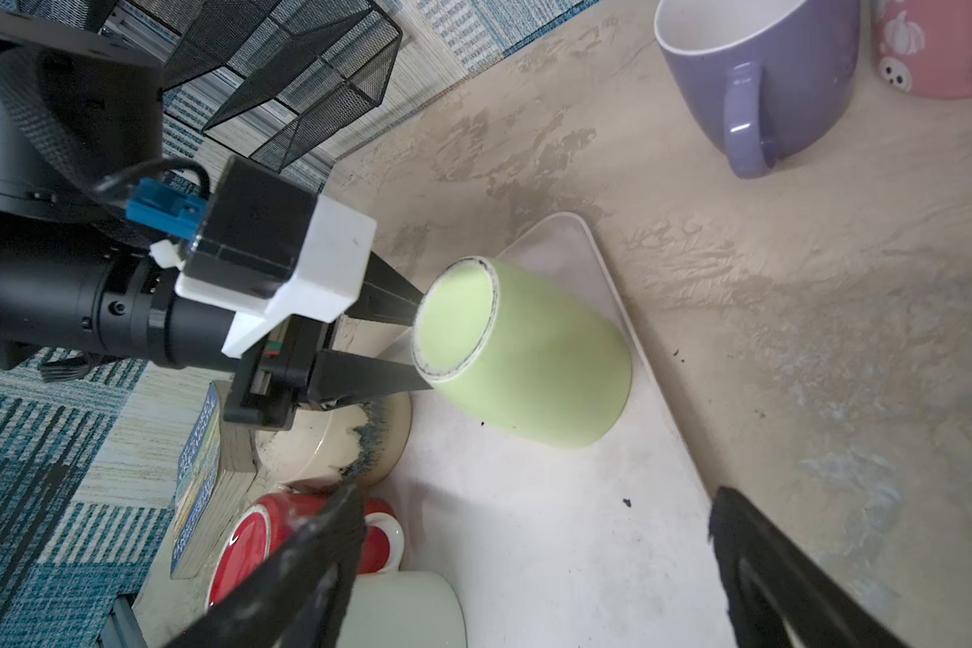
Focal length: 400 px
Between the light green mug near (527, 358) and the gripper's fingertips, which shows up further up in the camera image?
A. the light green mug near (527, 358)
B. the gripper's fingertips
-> A.
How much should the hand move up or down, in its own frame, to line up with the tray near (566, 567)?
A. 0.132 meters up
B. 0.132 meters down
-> B.
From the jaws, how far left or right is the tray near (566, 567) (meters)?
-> 0.017 meters right.
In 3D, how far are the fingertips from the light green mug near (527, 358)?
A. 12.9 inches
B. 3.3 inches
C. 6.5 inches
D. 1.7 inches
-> B.
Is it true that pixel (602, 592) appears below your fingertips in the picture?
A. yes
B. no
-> A.
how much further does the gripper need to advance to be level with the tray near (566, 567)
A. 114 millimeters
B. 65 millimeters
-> B.
